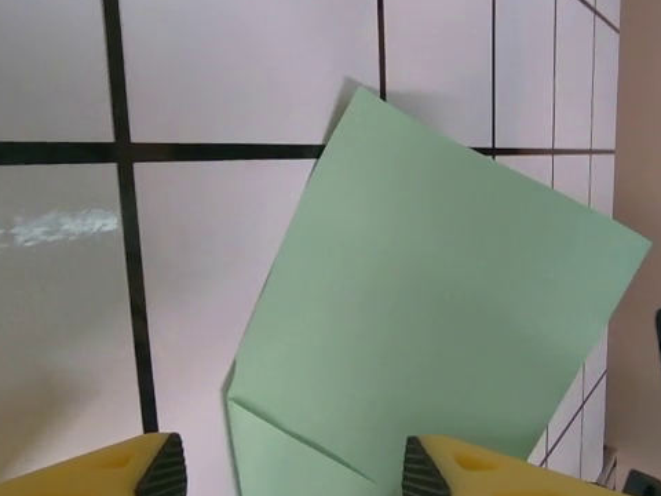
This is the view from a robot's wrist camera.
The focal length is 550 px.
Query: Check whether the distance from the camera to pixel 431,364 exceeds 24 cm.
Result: No
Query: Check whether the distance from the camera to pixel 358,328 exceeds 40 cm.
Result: No
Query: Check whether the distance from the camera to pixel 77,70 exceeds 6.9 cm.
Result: Yes
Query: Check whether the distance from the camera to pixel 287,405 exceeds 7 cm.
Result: Yes
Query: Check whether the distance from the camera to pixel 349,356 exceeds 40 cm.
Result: No
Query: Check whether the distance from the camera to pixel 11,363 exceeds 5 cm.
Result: Yes
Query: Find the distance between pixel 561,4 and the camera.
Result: 34.2 cm
